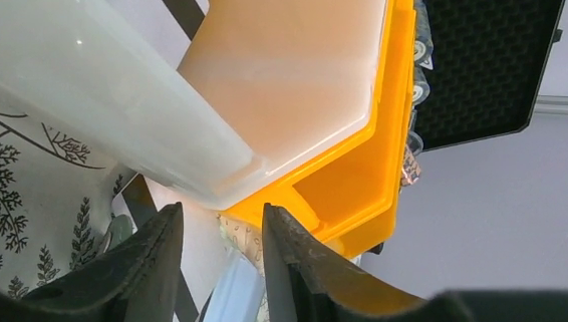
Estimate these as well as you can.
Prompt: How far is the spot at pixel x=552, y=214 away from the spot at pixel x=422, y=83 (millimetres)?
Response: Looks like 502 millimetres.

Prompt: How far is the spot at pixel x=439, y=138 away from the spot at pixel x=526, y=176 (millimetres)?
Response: Looks like 223 millimetres.

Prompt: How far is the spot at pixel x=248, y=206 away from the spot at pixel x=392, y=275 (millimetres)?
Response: Looks like 740 millimetres.

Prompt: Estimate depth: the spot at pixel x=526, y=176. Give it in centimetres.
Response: I'd say 86.0 centimetres.

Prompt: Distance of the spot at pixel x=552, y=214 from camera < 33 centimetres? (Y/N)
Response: N

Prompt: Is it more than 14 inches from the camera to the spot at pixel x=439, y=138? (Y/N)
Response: Y

